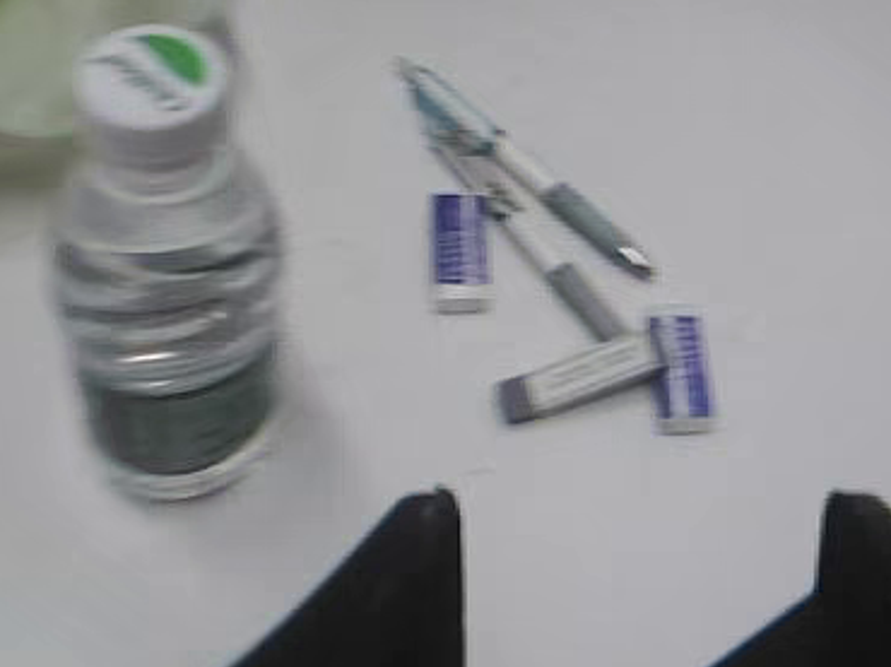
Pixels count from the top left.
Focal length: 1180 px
is the bottle more than 30 mm across
(Y/N)
Y.
Which way, right or left, should the bottle be shifted to be centred horizontally in the image?
Right.
What 3D move in camera directions (left/right, up/down, forward/back) takes the bottle located at (164, 244) to the position of the eraser located at (458, 217)? Give it in millimetres.
Right by 49 mm; up by 12 mm; forward by 177 mm.
